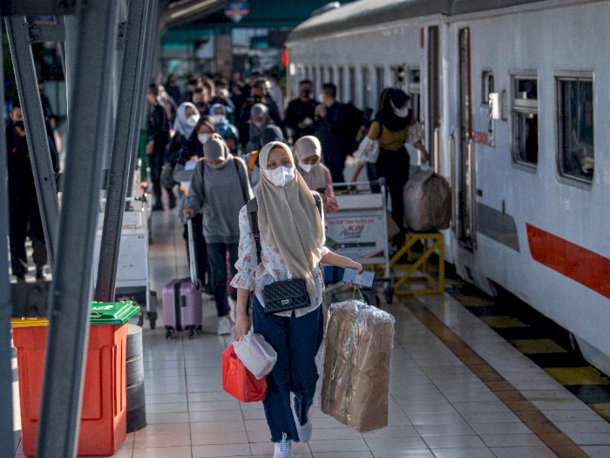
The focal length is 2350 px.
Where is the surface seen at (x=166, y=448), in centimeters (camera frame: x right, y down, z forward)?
(-75, 119, 1278)

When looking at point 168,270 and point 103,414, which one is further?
point 168,270

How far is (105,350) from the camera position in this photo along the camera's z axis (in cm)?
1233

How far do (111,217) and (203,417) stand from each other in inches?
59.7

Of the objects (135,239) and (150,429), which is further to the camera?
(135,239)

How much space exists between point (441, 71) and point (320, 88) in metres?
20.7

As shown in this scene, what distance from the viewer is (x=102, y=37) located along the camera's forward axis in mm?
8020

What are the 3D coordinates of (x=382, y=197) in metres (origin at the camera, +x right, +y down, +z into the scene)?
(0.67, -0.27, 20.09)

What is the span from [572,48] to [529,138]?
2.86m

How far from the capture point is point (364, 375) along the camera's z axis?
11.5m

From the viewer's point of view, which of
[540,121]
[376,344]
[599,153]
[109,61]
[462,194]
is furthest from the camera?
[462,194]

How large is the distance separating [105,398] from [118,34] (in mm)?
3746

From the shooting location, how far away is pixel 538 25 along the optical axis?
17.0m

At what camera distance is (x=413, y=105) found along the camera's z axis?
1052 inches

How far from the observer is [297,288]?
38.0ft

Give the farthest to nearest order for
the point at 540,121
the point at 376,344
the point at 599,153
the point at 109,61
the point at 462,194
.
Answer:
the point at 462,194 > the point at 540,121 > the point at 599,153 > the point at 376,344 > the point at 109,61

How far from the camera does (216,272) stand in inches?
728

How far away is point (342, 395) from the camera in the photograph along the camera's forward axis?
1174 cm

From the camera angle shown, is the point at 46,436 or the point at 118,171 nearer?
the point at 46,436

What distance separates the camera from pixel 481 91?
68.8ft

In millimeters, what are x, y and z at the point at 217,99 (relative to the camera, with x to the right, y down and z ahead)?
(-1521, -2255, 40884)

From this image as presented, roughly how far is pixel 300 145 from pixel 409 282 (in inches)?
179

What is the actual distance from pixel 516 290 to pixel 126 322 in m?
6.13
